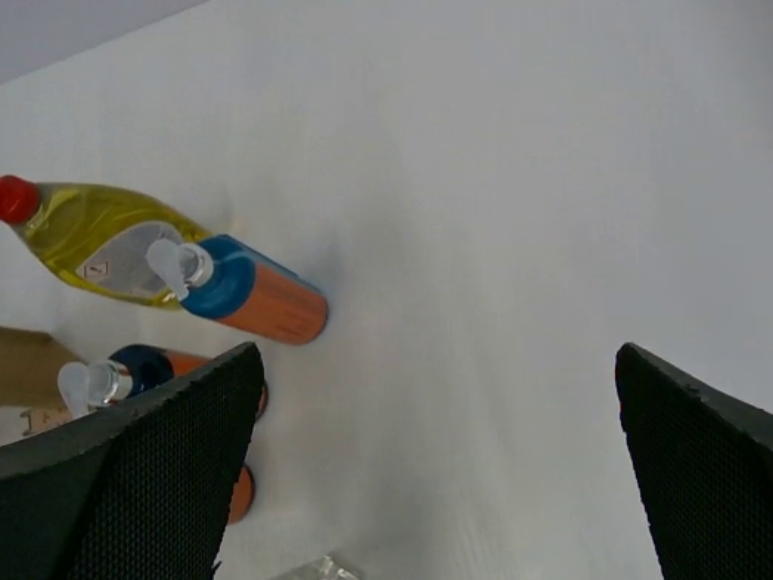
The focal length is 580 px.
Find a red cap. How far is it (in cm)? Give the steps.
Location: (9, 199)
Edge pixels: (4, 221), (10, 176)
Size in pixels = √((10 - 4)² + (221 - 176)²) = 45 px
Physical size ≈ 2.9 cm
Depth = focal length × physical size / size in pixels = 580 × 2.9 / 45 = 37.4 cm
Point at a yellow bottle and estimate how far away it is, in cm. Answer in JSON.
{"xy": [90, 230], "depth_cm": 40.7}
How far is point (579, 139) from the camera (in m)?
0.495
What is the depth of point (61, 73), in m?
0.654
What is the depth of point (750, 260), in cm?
43.9
